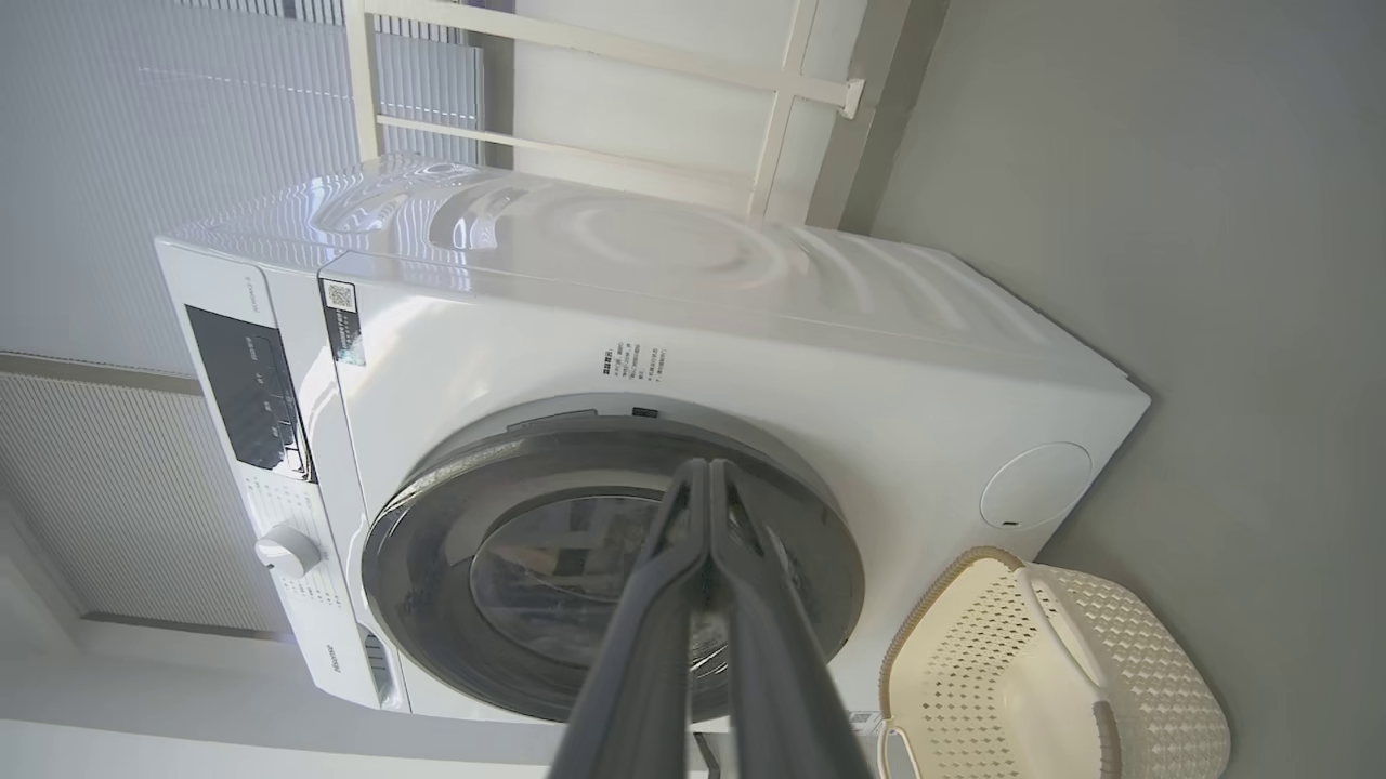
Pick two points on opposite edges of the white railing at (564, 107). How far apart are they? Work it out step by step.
Real size ≈ 96.7 cm
Edge pixels: (354, 107), (857, 107)
Size in the image = 857 − 354 = 503 px
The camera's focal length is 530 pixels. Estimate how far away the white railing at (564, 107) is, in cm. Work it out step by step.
Distance = focal length × real size / size in the image = 530 × 96.7 / 503 = 101.9 cm
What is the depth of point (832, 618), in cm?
50.5
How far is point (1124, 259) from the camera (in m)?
0.525
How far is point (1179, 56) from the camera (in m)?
0.481
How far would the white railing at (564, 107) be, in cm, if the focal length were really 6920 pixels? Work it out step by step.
Distance = focal length × real size / size in the image = 6920 × 96.7 / 503 = 1330.3 cm
